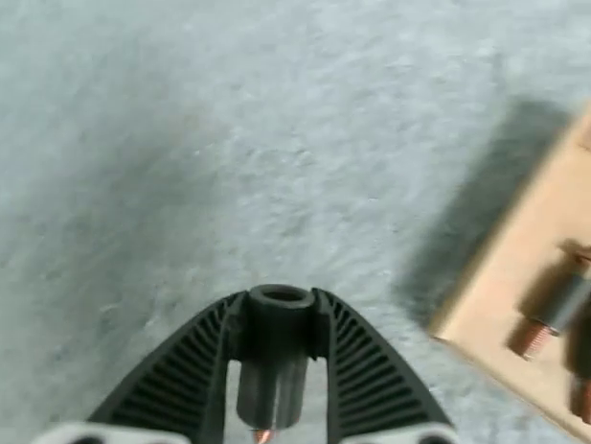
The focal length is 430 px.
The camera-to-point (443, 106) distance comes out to 28.3 cm.
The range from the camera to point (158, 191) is 29.8 cm.
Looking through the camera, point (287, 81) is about 30.2 cm away.
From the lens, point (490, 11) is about 29.1 cm away.
